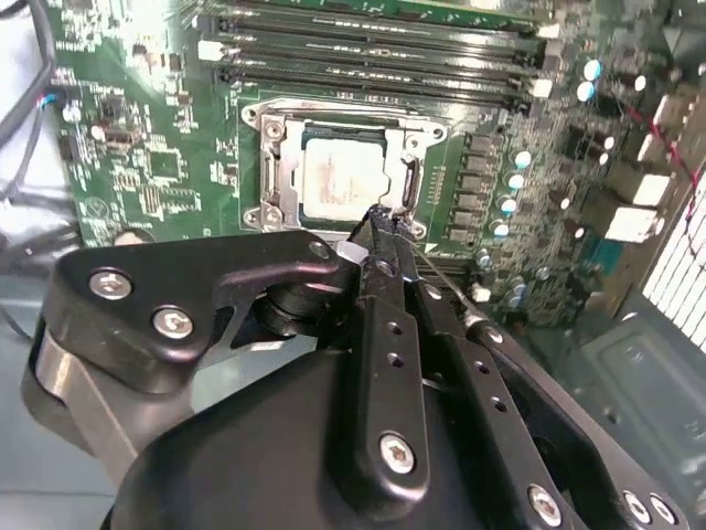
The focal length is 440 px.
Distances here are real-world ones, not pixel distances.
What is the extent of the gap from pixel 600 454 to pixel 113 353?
91mm

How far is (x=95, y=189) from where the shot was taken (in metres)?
0.232

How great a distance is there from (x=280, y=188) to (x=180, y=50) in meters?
0.078

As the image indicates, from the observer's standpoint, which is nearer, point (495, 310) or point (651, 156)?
point (651, 156)

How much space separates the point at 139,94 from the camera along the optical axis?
0.685 ft

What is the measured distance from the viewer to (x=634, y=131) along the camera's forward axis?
0.217 meters

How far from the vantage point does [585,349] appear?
23.4 centimetres

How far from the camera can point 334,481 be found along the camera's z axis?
0.061m

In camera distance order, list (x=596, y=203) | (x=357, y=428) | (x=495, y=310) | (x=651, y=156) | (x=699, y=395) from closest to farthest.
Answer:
(x=357, y=428)
(x=699, y=395)
(x=651, y=156)
(x=596, y=203)
(x=495, y=310)

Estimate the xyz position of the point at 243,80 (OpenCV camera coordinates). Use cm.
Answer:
(-5.0, -8.5, 20.4)

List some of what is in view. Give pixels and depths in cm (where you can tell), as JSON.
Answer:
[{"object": "thin lever", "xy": [456, 290]}, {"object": "cpu", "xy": [333, 178], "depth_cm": 22.4}, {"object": "cover", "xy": [392, 166], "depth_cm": 22.2}]

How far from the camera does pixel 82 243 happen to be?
0.262 meters

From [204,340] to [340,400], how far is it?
2.5cm

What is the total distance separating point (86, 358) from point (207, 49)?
0.158 meters

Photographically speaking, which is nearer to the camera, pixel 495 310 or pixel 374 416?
pixel 374 416

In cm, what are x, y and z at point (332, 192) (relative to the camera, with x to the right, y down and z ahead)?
(-0.9, -3.6, 22.8)

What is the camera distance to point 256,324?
10.6cm

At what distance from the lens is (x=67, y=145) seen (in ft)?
0.708
